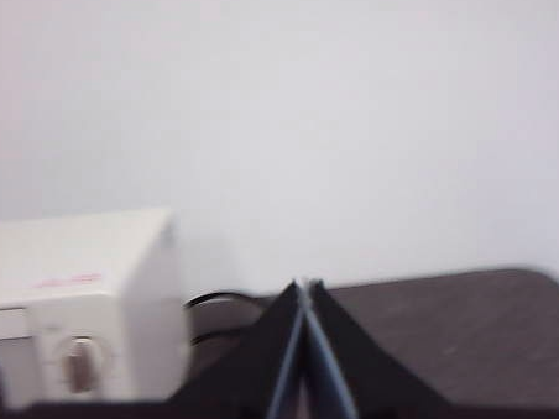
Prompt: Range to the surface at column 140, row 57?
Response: 745 millimeters

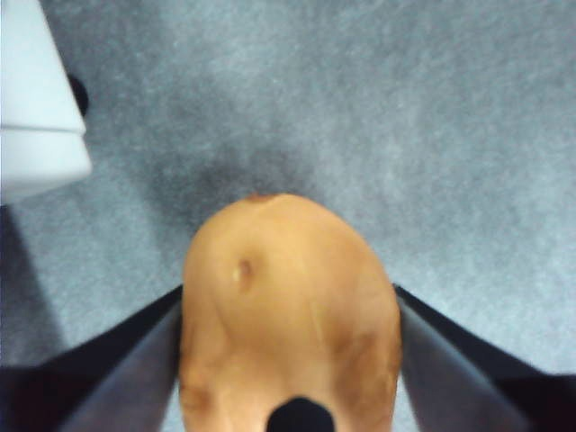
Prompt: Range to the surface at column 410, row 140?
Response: 141 millimeters

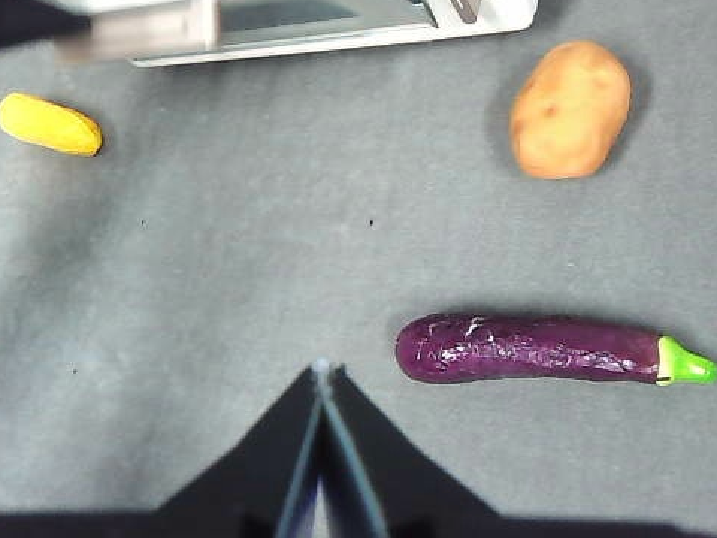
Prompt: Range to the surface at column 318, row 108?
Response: 545 millimeters

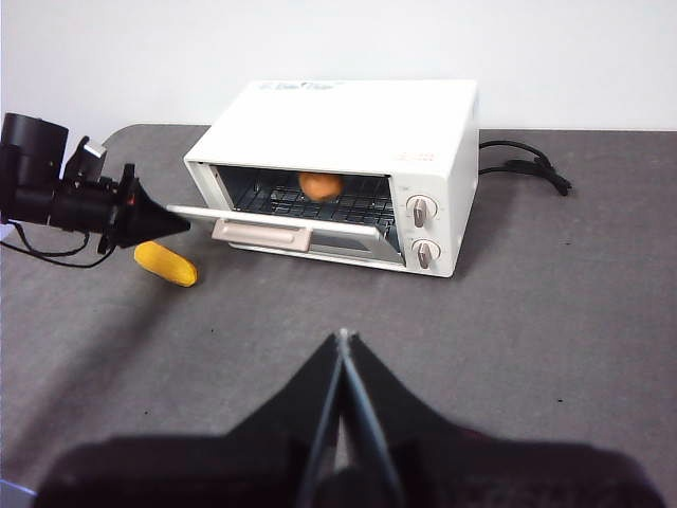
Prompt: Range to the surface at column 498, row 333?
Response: 609 millimeters

